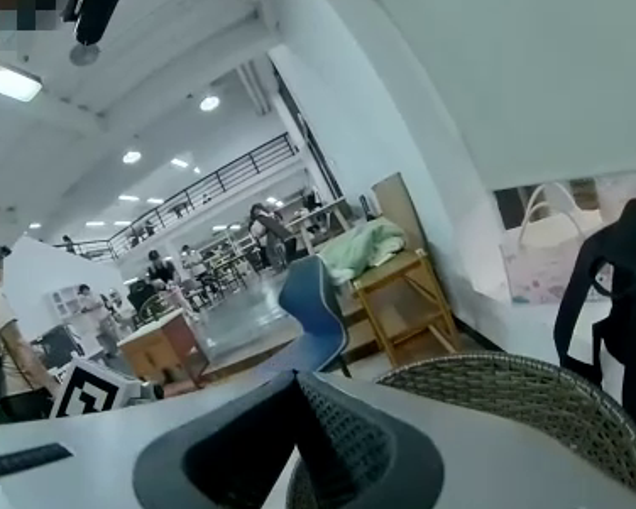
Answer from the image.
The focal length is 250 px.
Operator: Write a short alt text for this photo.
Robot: A tilted wide-angle view from a gripper over a pale table, with seats nearby and people in a big bright room behind.
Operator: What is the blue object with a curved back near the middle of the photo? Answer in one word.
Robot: Chair
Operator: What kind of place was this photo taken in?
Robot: It was taken in a large indoor workspace with high white ceilings and an upper level behind a railing.
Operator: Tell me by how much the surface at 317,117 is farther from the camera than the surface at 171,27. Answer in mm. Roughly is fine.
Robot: Close to 954 millimeters.
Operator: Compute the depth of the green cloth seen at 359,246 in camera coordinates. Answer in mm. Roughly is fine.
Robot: Maybe 1096 millimeters.
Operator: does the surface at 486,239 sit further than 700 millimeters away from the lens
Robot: yep
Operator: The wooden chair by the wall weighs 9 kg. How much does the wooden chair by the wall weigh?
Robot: The wooden chair by the wall weighs 9 kg.
